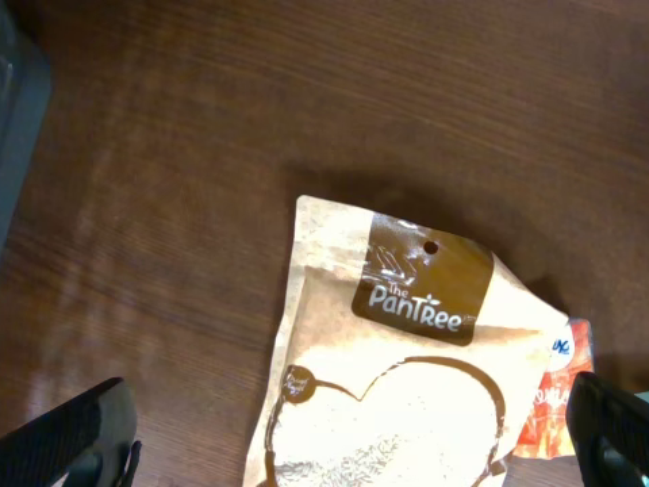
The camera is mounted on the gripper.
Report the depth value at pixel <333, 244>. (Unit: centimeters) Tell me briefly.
The depth of pixel <333, 244> is 26.1 cm.

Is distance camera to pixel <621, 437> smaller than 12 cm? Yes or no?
yes

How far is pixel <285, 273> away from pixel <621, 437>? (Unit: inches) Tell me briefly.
Taking depth into account, pixel <285, 273> and pixel <621, 437> are 8.6 in apart.

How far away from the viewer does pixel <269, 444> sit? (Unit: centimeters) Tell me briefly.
Pixel <269, 444> lies at roughly 27.0 cm from the camera.

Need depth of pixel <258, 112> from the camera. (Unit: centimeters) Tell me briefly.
Seen from the camera, pixel <258, 112> lies at a depth of 28.5 cm.

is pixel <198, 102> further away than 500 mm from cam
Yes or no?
no

